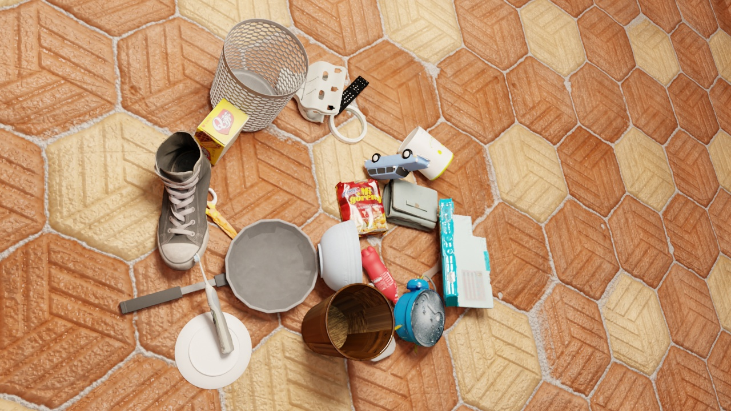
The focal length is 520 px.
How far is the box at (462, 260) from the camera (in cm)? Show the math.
Edge pixels: (452, 199), (460, 307)
Physical size across the view ≈ 24.4 cm
Size in pixels = √((460 − 452)² + (307 − 199)²) = 108 px
Depth = focal length × physical size / size in pixels = 520 × 24.4 / 108 = 117.5 cm
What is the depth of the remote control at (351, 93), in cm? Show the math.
Edge pixels: (367, 81), (337, 113)
Physical size across the view ≈ 10.2 cm
Size in pixels = √((367 − 337)² + (113 − 81)²) = 44 px
Depth = focal length × physical size / size in pixels = 520 × 10.2 / 44 = 120.5 cm
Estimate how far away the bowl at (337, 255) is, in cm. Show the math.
Edge pixels: (335, 224), (341, 287)
Physical size across the view ≈ 12.5 cm
Size in pixels = √((341 − 335)² + (287 − 224)²) = 63 px
Depth = focal length × physical size / size in pixels = 520 × 12.5 / 63 = 103.2 cm
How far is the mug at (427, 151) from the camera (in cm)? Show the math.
Edge pixels: (406, 137), (445, 169)
Physical size across the view ≈ 11.9 cm
Size in pixels = √((445 − 406)² + (169 − 137)²) = 50 px
Depth = focal length × physical size / size in pixels = 520 × 11.9 / 50 = 123.8 cm
